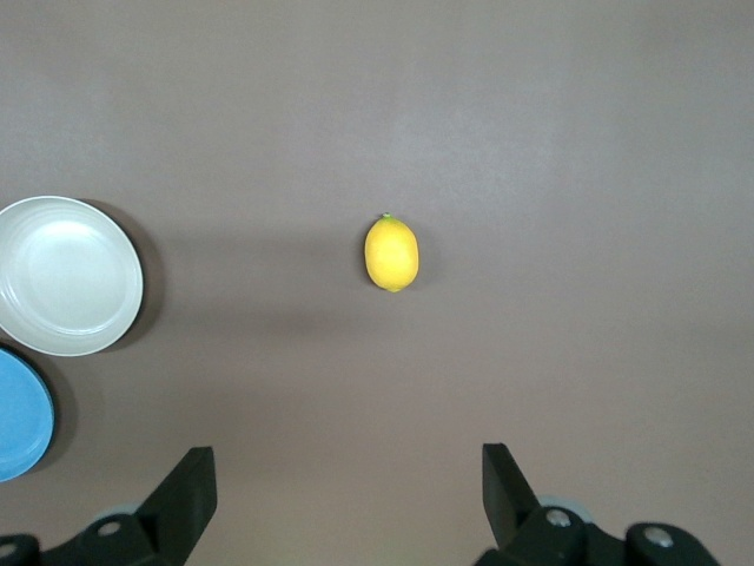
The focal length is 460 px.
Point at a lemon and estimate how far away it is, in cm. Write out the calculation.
Pixel: (392, 254)
Edge pixels: (387, 213), (395, 292)
Size in pixels = sqrt((395 - 387)^2 + (292 - 213)^2) = 79 px
Actual size ≈ 9.3 cm
Depth = focal length * actual size / size in pixels = 460 * 9.3 / 79 = 54.2 cm
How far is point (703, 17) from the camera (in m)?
0.525
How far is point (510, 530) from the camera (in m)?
0.116
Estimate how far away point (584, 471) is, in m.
0.628
